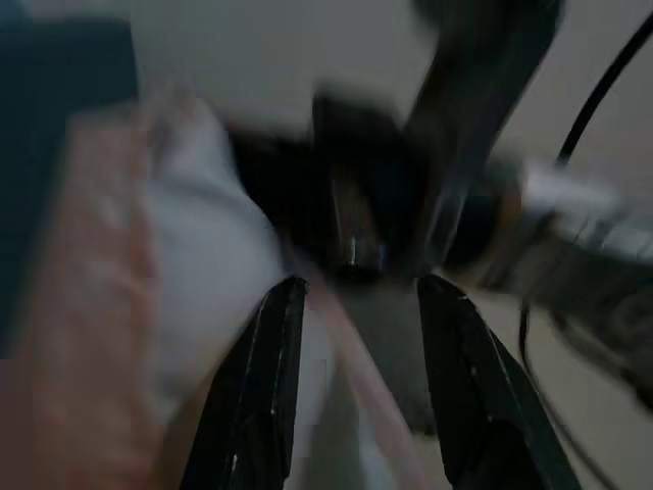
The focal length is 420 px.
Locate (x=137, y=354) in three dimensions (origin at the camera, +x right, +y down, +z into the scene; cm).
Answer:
(-4.2, 2.4, 9.1)

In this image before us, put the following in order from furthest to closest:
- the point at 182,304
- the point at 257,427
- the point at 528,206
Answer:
the point at 528,206, the point at 182,304, the point at 257,427

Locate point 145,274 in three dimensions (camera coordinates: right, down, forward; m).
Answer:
(-0.045, 0.008, 0.102)

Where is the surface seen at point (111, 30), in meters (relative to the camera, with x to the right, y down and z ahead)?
(-0.438, -0.429, 0.833)

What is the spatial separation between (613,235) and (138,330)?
165 millimetres

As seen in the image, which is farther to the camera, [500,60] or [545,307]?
[545,307]

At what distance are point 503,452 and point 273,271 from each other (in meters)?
0.071

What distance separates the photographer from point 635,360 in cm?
18.1

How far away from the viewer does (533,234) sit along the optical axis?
0.527 ft

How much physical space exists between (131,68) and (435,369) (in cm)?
96.4

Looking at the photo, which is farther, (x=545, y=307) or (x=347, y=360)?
(x=545, y=307)

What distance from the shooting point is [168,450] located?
8.2 centimetres

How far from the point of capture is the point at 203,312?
98 millimetres

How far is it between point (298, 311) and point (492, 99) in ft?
0.236

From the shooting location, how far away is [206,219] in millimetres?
113

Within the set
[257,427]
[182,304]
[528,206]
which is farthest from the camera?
[528,206]

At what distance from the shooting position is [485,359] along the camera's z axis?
0.255 feet

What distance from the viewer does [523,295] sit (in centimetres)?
18.2

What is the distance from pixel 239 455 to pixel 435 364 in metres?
0.048

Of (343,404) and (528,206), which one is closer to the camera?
(343,404)

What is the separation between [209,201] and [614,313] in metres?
0.170

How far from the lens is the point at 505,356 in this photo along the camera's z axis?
80 mm

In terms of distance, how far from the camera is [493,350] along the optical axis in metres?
0.080
